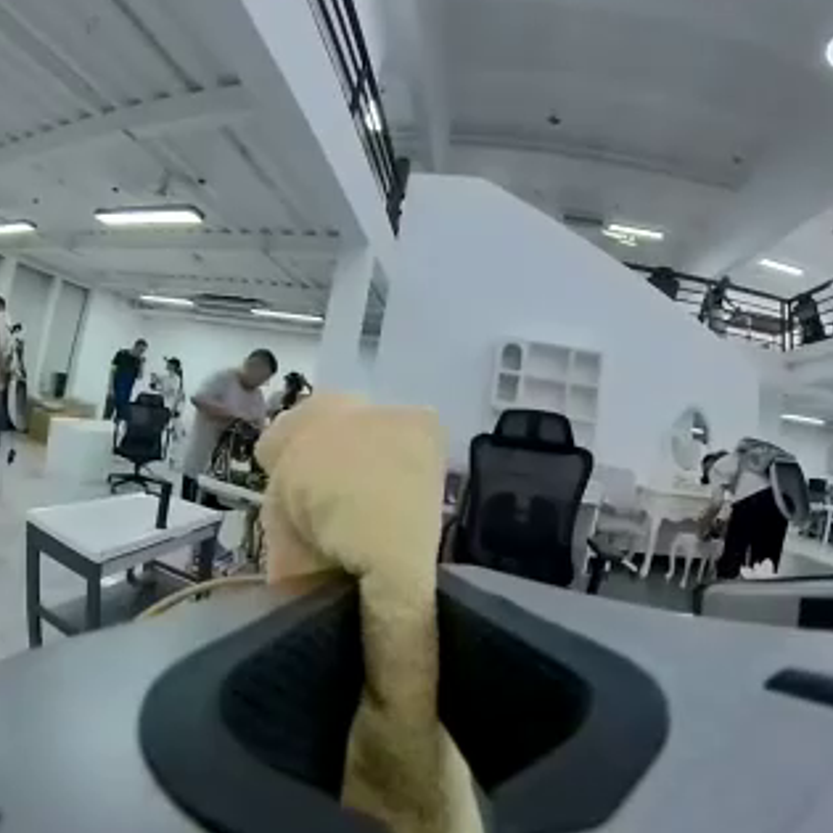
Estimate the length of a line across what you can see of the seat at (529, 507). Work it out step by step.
Real span ≈ 47.5 cm
Edge pixels: (466, 496), (578, 516)
Span in the image = sqrt((578 - 466)^2 + (516 - 496)^2) = 114 px
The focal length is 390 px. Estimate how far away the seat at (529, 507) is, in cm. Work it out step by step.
Distance from the camera = focal length * real span / span in the image = 390 * 47.5 / 114 = 162.5 cm
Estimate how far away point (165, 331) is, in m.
5.20
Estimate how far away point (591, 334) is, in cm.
361.7
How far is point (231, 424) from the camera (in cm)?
249.5
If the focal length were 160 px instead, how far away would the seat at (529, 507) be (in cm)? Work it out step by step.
Distance from the camera = focal length * real span / span in the image = 160 * 47.5 / 114 = 66.7 cm
